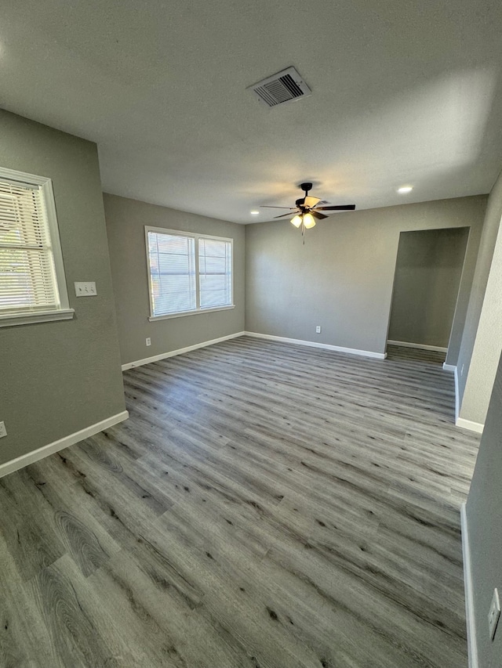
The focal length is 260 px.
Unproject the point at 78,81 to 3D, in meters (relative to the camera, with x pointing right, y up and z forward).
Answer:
(-1.02, 1.49, 1.54)

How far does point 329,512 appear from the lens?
171 centimetres

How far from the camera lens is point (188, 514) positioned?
5.55 feet

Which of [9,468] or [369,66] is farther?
[9,468]

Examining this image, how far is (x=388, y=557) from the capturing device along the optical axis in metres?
1.44

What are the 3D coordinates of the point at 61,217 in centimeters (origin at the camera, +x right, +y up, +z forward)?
(-152, 94, 209)

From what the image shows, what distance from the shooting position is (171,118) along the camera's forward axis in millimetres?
1893

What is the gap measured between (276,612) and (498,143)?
3543mm

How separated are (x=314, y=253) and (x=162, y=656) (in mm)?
5310

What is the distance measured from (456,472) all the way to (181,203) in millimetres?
4655

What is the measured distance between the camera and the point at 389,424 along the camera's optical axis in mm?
2707

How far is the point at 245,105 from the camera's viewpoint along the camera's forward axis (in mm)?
1722

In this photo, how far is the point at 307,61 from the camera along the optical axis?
137 centimetres

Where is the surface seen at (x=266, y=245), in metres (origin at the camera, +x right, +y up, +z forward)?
(0.34, 1.96, 5.77)

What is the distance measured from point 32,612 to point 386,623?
161 centimetres

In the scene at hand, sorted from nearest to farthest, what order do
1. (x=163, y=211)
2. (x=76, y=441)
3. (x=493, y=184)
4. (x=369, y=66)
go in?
(x=369, y=66), (x=76, y=441), (x=493, y=184), (x=163, y=211)

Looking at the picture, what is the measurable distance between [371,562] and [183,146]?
3.28 metres

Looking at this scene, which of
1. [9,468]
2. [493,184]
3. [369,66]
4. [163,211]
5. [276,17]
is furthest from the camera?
[163,211]

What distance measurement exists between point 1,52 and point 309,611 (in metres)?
3.14

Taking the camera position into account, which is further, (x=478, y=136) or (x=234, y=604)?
(x=478, y=136)

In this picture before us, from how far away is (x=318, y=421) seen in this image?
2.75 metres

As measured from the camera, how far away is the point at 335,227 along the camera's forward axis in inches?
191

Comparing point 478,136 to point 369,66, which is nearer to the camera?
point 369,66
